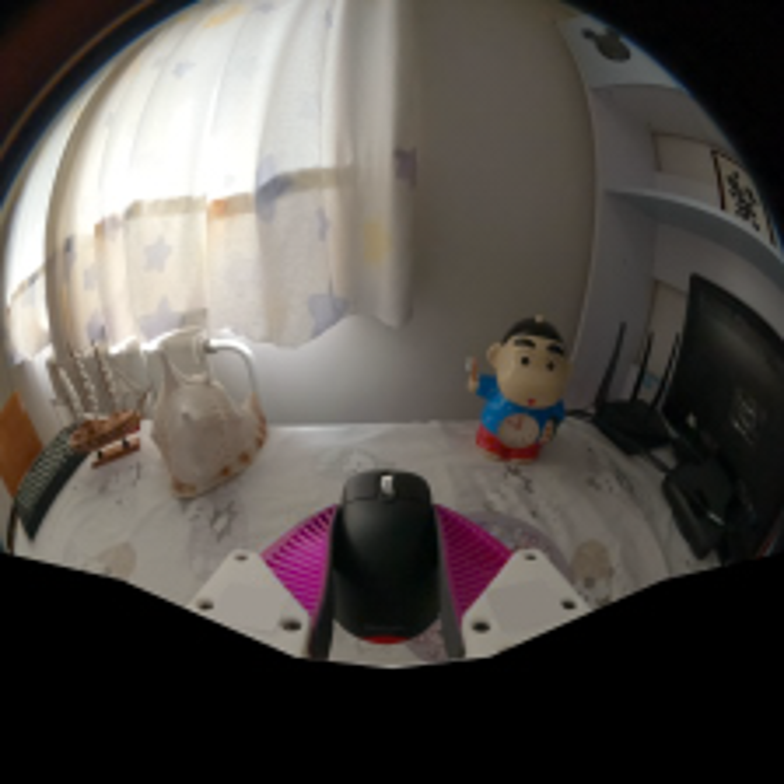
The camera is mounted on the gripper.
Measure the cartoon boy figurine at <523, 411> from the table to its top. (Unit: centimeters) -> 21 centimetres
